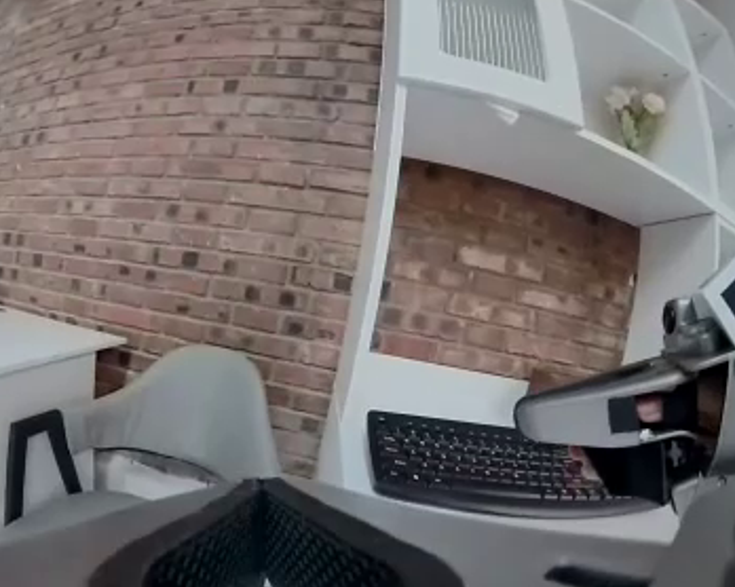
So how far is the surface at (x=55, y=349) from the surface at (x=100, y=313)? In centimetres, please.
24.4cm

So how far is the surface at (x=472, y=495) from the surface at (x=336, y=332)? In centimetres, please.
49.0cm

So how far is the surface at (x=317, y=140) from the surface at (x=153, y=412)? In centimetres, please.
74.3cm

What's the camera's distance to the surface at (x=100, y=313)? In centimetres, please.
65.1cm

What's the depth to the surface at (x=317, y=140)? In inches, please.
28.9in

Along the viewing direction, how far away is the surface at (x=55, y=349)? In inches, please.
17.0in

